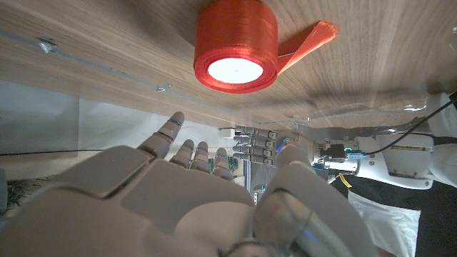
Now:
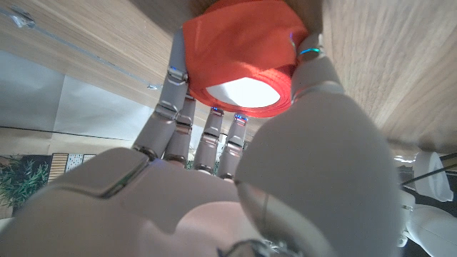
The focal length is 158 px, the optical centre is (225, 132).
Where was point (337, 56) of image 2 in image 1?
[324, 10]
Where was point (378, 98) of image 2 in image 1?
[371, 44]
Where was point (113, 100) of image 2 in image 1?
[124, 113]
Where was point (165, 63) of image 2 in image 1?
[172, 59]
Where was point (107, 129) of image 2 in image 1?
[123, 140]
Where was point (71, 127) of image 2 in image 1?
[92, 144]
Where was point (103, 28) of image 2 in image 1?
[117, 36]
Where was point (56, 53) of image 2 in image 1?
[72, 74]
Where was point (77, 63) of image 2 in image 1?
[91, 81]
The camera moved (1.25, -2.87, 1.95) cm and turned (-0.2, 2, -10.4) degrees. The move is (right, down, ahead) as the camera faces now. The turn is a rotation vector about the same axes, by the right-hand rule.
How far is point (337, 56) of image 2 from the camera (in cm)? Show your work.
Match in image 1: (324, 10)
Lens distortion: small, but non-square pixels can throw off triangulation
Depth by eye ≈ 12.3 cm
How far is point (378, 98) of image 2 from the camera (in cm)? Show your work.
Match in image 1: (371, 44)
Lens distortion: small, but non-square pixels can throw off triangulation
Depth by eye ≈ 16.3 cm
